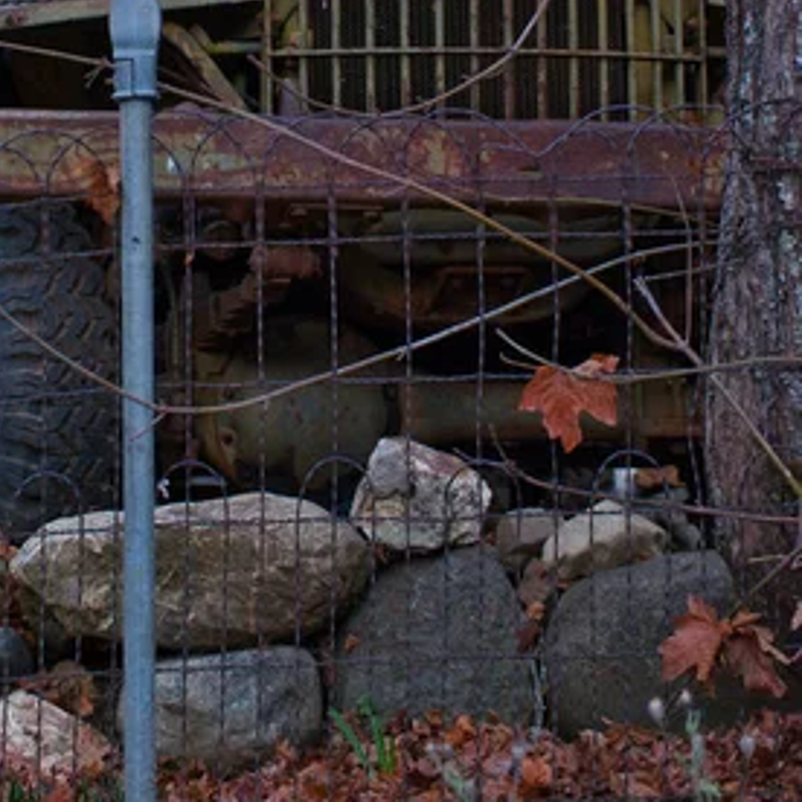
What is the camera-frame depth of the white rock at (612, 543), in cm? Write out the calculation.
Opposite edges: (542, 568), (664, 530)
Physical size parallel to the image plane ≈ 24.5 cm
Apparent size = √((664 − 542)² + (568 − 530)²) = 128 px
Focal length ≈ 4520 px
Depth = focal length × physical size ÷ apparent size = 4520 × 24.5 ÷ 128 = 865.2 cm
